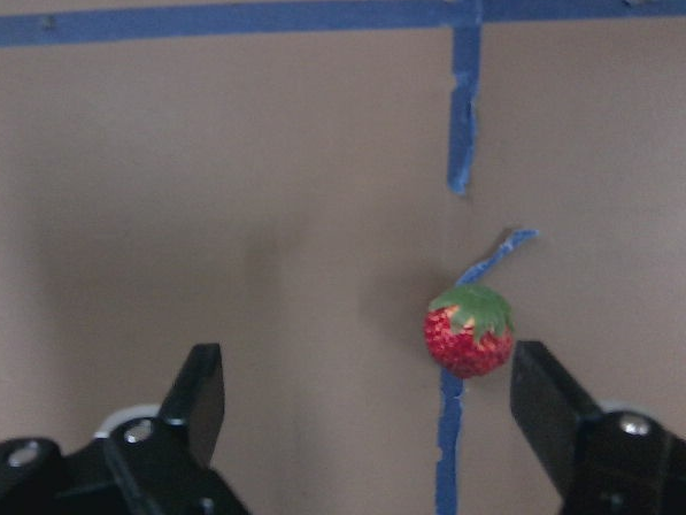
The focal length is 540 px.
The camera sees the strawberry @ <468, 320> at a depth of 19 cm.
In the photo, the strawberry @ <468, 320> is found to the right of the gripper.
